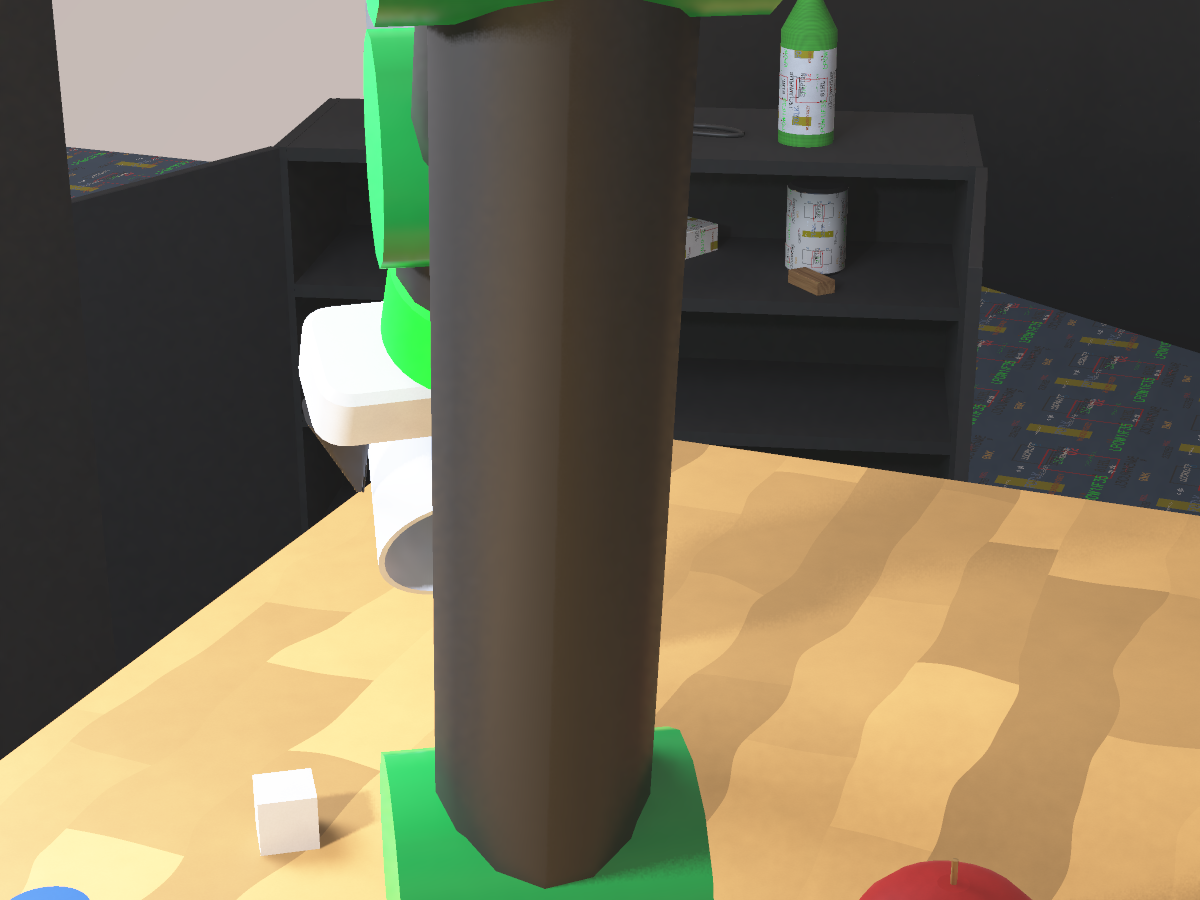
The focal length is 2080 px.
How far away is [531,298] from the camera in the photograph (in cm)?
54.6

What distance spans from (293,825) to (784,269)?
174.1 centimetres

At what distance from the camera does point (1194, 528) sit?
1273 millimetres

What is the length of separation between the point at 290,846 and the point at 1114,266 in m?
3.882

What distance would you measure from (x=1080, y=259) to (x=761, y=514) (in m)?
3.505

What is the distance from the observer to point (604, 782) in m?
0.645

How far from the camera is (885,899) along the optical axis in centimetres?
77.7

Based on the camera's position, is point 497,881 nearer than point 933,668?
Yes

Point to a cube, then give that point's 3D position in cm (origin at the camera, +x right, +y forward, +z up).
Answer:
(286, 811), at (-14.0, 92.9, -16.1)

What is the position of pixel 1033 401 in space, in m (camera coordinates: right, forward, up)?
(0.866, 4.154, 0.097)

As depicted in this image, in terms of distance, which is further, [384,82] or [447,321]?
[384,82]

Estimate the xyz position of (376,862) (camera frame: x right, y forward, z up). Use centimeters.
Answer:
(-10.0, 92.9, -18.4)

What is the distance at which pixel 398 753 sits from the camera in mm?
700

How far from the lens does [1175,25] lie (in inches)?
168.87

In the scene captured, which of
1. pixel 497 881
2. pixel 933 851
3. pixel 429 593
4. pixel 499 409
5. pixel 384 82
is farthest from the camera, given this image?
pixel 429 593

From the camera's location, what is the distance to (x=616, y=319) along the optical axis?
55.2cm

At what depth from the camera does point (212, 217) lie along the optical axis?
7.894 feet

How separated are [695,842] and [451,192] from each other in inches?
9.58
